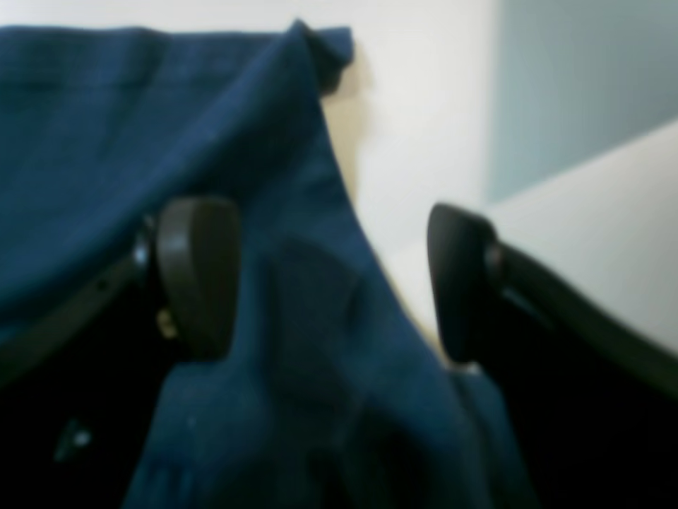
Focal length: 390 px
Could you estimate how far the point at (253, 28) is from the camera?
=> Roughly 14 centimetres from the viewpoint.
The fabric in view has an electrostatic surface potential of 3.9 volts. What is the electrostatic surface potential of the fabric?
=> The electrostatic surface potential of the fabric is 3.9 volts.
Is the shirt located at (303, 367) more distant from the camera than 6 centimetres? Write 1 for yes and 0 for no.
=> 1
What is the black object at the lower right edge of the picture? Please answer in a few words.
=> A gripper jaw
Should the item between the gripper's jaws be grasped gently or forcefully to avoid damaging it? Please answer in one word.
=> Gently
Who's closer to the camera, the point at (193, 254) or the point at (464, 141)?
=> The closer one is the point at (193, 254).
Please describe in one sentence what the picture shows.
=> The picture shows the two black jaws of a gripper positioned over a piece of dark blue fabric that lies partly folded on a pale surface.
